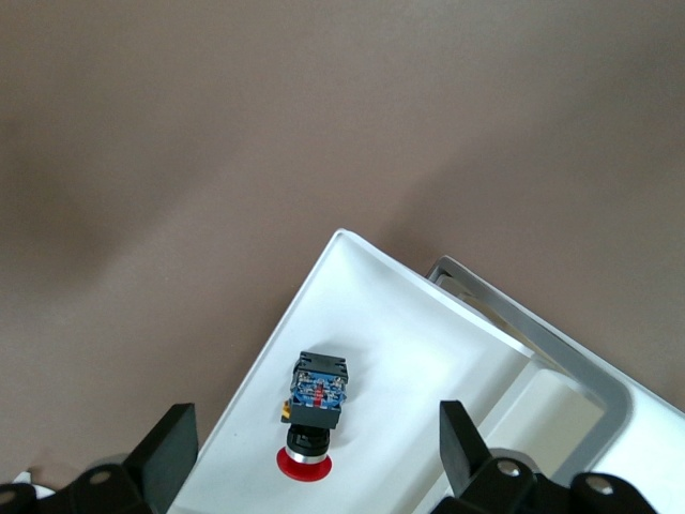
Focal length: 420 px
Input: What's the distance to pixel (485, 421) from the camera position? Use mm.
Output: about 236 millimetres
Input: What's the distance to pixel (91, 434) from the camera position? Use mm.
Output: about 467 millimetres
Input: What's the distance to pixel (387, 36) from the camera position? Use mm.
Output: about 383 millimetres
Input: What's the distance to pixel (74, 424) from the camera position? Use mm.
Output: about 464 millimetres
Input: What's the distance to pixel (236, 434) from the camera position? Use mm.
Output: about 301 millimetres
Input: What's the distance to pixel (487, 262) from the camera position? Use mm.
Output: about 435 millimetres
